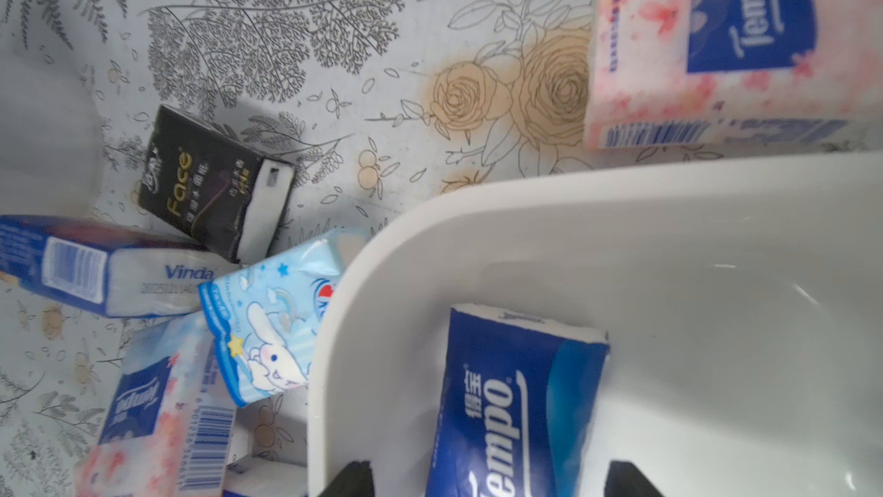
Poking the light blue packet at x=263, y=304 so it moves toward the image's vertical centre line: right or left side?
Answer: left
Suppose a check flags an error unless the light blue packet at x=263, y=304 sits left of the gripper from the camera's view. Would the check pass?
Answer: yes
